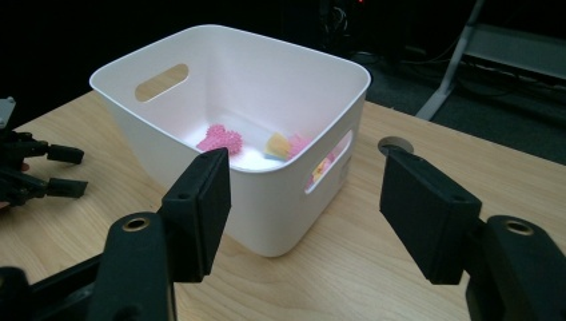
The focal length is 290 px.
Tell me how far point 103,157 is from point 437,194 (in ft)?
1.559

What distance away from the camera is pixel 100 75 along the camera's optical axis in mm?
311

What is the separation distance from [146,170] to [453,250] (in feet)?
1.228

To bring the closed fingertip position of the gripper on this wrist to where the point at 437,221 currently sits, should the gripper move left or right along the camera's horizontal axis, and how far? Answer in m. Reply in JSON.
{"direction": "right", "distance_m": 0.030}

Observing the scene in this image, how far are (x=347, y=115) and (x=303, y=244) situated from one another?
0.494 ft

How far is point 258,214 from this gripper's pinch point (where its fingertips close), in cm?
13.3

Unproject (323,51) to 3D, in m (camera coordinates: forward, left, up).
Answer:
(1.798, -0.256, 0.674)

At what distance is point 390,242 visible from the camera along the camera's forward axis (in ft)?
1.029

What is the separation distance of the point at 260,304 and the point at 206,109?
0.973 feet

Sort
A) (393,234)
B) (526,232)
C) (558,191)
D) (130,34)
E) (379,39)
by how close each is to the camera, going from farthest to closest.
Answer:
(379,39) > (130,34) > (558,191) > (393,234) > (526,232)

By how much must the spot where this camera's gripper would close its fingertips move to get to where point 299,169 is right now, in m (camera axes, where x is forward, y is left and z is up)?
(0.102, -0.004, 0.000)

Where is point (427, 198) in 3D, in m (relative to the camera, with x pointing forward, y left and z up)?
(0.076, -0.038, -0.010)

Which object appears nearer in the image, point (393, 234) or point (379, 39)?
point (393, 234)

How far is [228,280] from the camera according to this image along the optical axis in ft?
0.964

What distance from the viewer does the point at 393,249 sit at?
309mm

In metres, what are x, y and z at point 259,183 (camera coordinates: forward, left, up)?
(0.206, 0.016, -0.017)

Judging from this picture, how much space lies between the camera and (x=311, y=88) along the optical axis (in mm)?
351

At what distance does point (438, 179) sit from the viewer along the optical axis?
3.10 inches

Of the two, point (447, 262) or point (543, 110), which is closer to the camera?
point (447, 262)

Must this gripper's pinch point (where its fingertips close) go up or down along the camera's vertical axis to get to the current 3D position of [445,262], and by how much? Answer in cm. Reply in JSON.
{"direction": "down", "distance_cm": 1.9}

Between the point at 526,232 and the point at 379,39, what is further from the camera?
the point at 379,39

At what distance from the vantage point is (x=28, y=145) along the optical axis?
0.371 metres

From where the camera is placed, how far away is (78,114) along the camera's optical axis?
0.515 metres

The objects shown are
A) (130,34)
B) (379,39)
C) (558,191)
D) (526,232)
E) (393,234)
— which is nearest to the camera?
(526,232)

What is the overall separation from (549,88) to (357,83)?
1920mm

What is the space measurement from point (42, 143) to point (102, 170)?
79mm

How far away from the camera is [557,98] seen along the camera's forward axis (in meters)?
1.546
